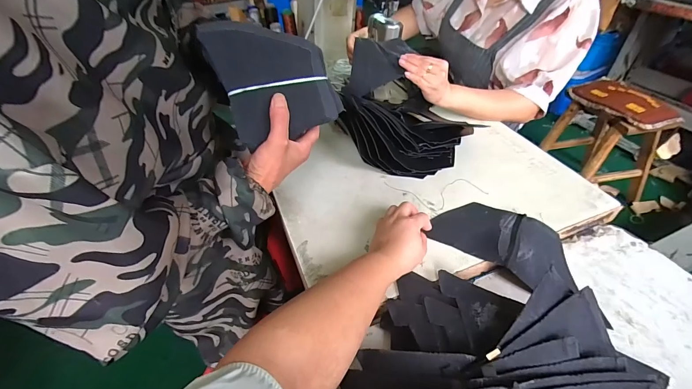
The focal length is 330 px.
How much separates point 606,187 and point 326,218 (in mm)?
1866

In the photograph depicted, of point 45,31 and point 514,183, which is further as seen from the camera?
point 514,183

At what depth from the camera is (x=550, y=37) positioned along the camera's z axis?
709mm

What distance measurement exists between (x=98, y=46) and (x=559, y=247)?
613 mm

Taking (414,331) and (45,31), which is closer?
(45,31)

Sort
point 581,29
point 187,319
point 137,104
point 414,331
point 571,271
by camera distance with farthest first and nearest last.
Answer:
point 581,29 > point 187,319 > point 571,271 > point 414,331 > point 137,104

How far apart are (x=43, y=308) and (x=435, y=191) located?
1.751ft

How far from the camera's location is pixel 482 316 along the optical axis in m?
0.399

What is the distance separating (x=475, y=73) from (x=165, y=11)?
72.2 cm

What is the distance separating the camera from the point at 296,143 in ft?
1.359

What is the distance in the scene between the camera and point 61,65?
219mm

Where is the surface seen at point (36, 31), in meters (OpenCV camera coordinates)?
(-0.199, -0.105, 0.211)

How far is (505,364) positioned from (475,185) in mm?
344

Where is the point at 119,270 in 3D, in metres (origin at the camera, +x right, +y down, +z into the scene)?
(-0.172, 0.058, 0.248)

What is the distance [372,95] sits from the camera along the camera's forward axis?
830mm

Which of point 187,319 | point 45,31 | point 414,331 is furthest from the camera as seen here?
point 187,319

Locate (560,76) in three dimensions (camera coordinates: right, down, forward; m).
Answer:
(0.478, -0.263, 0.730)

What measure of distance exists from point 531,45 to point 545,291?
0.595m

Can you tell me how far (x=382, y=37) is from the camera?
2.534 ft

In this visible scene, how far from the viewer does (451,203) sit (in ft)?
1.888

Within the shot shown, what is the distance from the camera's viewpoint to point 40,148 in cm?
17.2

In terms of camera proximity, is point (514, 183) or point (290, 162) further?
point (514, 183)

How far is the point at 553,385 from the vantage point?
31.0cm
